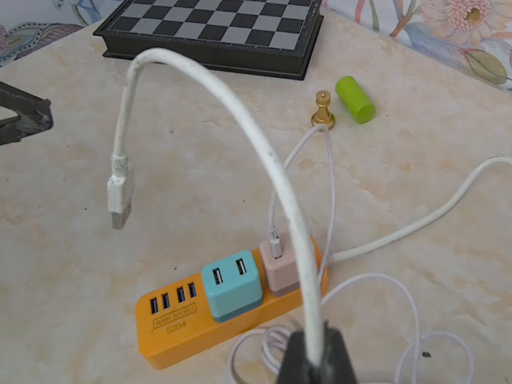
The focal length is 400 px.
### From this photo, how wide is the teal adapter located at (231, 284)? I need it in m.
~0.039 m

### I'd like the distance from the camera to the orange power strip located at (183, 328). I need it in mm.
~312 mm

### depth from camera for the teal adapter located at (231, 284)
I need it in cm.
~28.7 cm

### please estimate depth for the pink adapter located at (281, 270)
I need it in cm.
~29.8 cm

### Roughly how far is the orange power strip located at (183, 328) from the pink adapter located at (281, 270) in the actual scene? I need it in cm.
~9.3 cm

